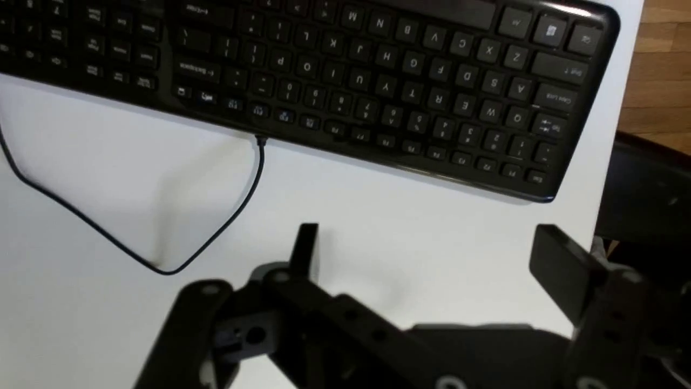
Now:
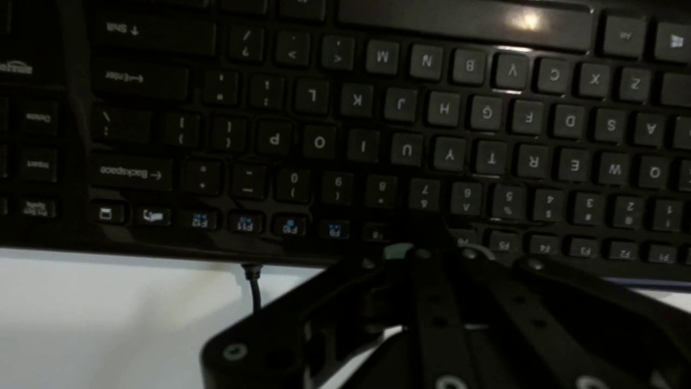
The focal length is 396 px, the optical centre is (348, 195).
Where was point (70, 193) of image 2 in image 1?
[162, 76]
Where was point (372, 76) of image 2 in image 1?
[344, 29]
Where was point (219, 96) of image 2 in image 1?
[250, 29]
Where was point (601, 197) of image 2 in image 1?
[479, 128]
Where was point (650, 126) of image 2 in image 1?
[520, 87]
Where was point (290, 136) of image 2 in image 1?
[290, 60]
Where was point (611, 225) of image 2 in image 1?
[483, 148]
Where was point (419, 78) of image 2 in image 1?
[374, 34]
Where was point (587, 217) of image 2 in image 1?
[467, 140]
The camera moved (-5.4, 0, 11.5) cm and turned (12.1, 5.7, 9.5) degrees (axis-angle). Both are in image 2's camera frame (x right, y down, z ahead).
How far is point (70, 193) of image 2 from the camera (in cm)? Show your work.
Match in image 1: (162, 76)
Lens distortion: small
Without the rotation = (162, 76) rotated by (-12.1, -5.7, -9.5) degrees = (108, 194)
Parallax in x = 108 − 70 = 38 px
Pixels from centre = 108 − 348 = -240 px
Depth = (focal length × move right − pixels from centre × move ahead) / parallax = (396 × (-5.4) − (-240) × 11.5) / 38 = (-2138.4 − (-2760)) / 38 = 621.6 / 38 = 16.4 cm
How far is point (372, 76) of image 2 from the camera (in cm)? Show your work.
Match in image 1: (344, 29)
Lens distortion: small
Without the rotation = (344, 29) rotated by (-12.1, -5.7, -9.5) degrees = (287, 125)
Parallax in x = 287 − 372 = -85 px
Pixels from centre = 287 − 348 = -61 px
Depth = (focal length × move right − pixels from centre × move ahead) / parallax = (396 × (-5.4) − (-61) × 11.5) / (-85) = (-2138.4 − (-701.5)) / (-85) = -1436.9 / (-85) = 16.9 cm
